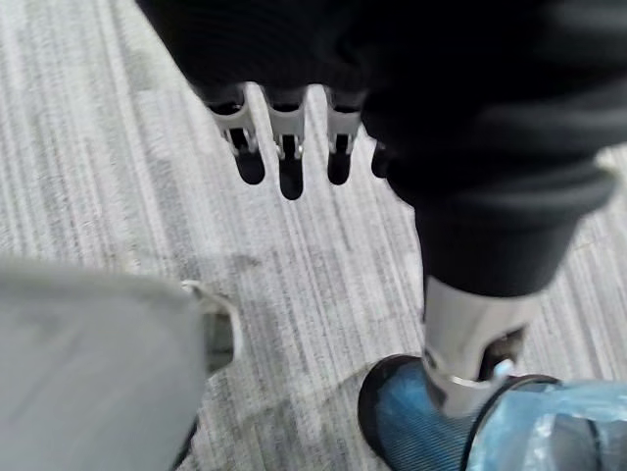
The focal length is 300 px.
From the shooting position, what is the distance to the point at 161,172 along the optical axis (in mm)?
423

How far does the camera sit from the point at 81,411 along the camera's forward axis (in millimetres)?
128

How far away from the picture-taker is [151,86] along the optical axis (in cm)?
43.7

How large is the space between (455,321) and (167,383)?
6.23 inches

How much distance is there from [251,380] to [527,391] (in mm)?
345

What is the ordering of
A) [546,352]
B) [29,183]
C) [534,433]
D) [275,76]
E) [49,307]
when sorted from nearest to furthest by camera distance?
[275,76], [49,307], [534,433], [29,183], [546,352]

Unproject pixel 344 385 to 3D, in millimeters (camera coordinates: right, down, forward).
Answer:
(33, 233, 483)

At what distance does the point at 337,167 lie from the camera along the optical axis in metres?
0.174

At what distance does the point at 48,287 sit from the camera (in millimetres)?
141

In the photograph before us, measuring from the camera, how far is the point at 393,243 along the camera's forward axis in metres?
0.560

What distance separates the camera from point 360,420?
1.554ft

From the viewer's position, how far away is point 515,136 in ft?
0.140

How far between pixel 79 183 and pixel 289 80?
447 mm

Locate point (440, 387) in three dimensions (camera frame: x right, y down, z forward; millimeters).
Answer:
(29, 36, 74)

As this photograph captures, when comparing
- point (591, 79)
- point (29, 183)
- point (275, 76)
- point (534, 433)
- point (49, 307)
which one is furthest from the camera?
point (29, 183)

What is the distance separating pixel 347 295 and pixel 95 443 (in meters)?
0.405

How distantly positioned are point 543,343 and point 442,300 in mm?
798

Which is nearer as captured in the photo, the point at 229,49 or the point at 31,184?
the point at 229,49

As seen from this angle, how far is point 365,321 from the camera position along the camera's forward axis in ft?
1.683

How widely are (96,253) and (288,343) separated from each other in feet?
0.946

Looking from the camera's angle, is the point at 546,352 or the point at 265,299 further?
the point at 546,352

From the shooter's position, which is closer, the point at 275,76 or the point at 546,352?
the point at 275,76

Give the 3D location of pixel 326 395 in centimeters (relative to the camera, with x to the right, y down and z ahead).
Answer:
(0.4, 24.4, 47.1)
